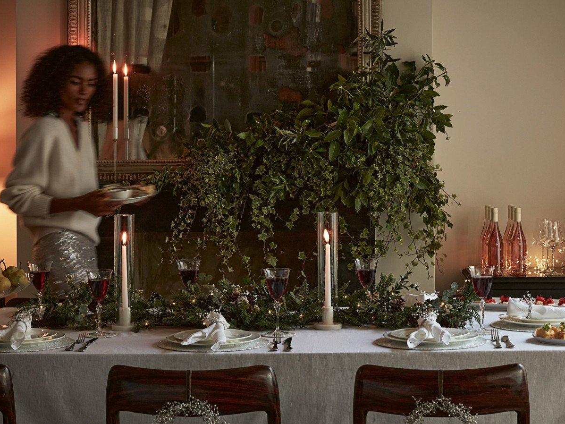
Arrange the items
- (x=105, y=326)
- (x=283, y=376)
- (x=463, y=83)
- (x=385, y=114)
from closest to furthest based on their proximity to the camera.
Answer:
(x=283, y=376), (x=105, y=326), (x=385, y=114), (x=463, y=83)

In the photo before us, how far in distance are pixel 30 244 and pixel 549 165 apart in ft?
8.49

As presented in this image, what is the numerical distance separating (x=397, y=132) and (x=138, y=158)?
1227 mm

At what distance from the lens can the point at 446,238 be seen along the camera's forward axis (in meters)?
3.54

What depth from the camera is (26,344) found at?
182 cm

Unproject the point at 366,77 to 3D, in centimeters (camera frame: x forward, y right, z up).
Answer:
(317, 38, 61)

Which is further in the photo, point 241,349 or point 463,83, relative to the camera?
point 463,83

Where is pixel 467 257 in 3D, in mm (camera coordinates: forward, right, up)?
(3533, 940, -229)

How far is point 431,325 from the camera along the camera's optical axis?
1766 millimetres

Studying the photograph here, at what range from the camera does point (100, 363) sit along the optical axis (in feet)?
5.70

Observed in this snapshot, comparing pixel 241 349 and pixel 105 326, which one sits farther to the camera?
pixel 105 326

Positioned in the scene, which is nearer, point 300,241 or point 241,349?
point 241,349

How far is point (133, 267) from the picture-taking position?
7.06 ft

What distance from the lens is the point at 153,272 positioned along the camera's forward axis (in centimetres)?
351

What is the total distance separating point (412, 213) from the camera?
323cm

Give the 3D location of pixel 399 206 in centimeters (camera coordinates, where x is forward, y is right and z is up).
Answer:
(310, 52, 2)

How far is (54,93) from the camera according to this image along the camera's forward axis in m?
3.45

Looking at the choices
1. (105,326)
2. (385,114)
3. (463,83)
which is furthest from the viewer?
(463,83)

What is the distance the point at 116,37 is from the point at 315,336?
2.10m

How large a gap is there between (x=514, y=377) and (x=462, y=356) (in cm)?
36

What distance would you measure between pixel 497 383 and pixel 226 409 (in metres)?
0.52

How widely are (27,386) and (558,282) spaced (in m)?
2.28

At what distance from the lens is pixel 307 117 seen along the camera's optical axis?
321 cm
